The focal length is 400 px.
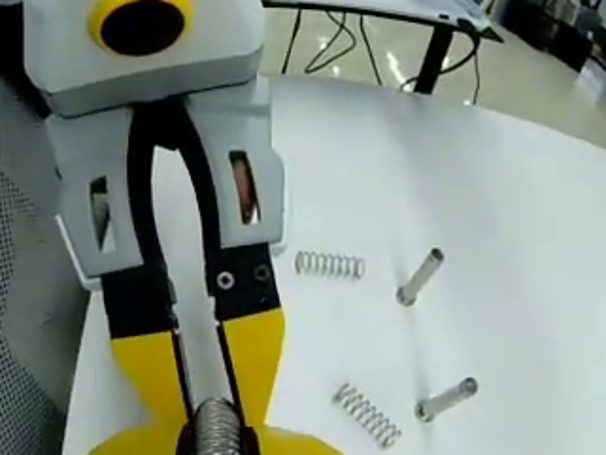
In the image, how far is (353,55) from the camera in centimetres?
234.7

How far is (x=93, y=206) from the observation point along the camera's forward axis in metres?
0.124

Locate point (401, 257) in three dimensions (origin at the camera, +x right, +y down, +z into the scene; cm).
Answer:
(8.5, 2.4, 33.6)

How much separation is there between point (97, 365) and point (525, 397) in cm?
33.1

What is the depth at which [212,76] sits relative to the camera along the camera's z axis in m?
0.126

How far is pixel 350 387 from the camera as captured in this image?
25.2 centimetres

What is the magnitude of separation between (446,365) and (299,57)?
7.222 ft

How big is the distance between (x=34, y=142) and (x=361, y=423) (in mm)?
297

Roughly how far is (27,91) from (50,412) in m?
0.230

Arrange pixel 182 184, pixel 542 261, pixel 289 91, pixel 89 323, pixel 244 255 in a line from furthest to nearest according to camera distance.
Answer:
pixel 289 91 > pixel 542 261 > pixel 182 184 > pixel 89 323 > pixel 244 255

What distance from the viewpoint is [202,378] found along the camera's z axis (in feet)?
0.777

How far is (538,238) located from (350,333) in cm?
27.3

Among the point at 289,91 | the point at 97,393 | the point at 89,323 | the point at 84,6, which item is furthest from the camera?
the point at 289,91

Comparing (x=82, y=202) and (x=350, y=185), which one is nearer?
(x=82, y=202)

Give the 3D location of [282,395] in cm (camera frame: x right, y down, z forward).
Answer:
(-1.0, 10.7, 24.2)

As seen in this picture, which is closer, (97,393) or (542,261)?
(97,393)

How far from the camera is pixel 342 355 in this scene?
26.8 cm

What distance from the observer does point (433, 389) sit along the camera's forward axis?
0.266 metres

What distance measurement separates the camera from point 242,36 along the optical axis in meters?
0.111

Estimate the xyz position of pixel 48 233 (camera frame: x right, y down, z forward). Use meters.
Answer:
(-0.178, 0.002, 0.242)

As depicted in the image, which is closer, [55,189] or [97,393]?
[97,393]

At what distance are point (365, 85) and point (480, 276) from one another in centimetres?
30.1

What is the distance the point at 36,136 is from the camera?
232 millimetres
